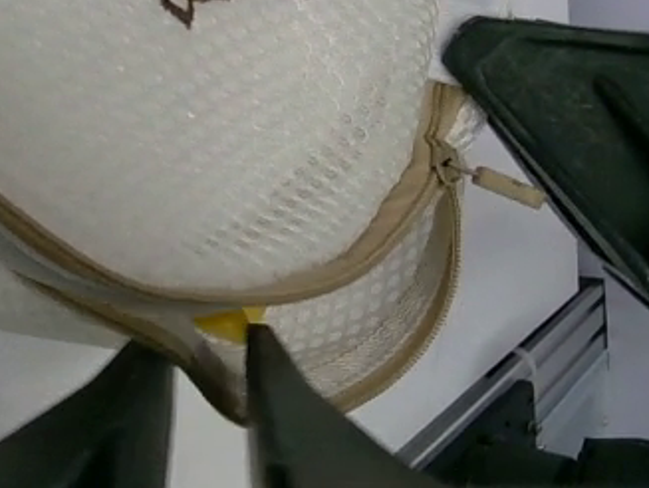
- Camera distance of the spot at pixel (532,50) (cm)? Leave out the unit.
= 18.5
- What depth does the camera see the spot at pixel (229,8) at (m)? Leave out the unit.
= 0.137
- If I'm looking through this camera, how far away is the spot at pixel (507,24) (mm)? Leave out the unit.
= 183
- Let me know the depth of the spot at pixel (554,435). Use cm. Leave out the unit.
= 67.5
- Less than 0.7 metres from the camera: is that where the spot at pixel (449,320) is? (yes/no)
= yes
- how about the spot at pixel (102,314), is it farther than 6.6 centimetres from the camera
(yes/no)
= yes
